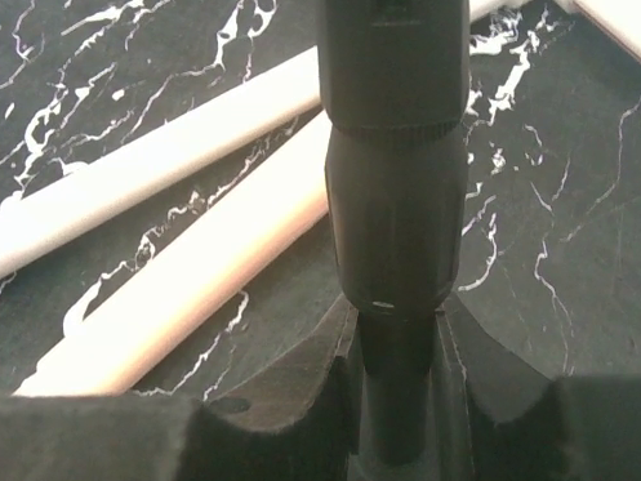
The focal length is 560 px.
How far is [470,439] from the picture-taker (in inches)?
3.48

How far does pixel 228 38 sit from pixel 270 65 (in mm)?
34

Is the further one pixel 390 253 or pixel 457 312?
pixel 457 312

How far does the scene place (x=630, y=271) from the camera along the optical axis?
0.729ft

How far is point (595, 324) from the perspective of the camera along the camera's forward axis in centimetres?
21.6

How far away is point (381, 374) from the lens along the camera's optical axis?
12.2 centimetres

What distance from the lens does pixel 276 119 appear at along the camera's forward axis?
26.9 cm

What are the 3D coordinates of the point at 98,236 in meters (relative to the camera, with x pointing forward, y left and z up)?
(0.281, 0.102, 0.002)

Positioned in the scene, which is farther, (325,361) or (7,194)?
(7,194)

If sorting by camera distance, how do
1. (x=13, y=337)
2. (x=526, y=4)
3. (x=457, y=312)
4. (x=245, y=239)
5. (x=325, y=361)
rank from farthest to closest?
(x=526, y=4) → (x=13, y=337) → (x=245, y=239) → (x=457, y=312) → (x=325, y=361)

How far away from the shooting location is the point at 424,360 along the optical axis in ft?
0.390

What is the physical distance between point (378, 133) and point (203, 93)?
0.806 feet

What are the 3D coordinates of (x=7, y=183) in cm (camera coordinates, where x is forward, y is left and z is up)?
(30.5, 15.5, 2.9)

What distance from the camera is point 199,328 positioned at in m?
0.250

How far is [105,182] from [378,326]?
191 millimetres

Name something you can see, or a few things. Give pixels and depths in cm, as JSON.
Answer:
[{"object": "black upright stand pole", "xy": [395, 106], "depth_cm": 7.9}]

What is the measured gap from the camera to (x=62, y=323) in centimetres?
26.5

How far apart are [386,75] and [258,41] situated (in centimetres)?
26.0
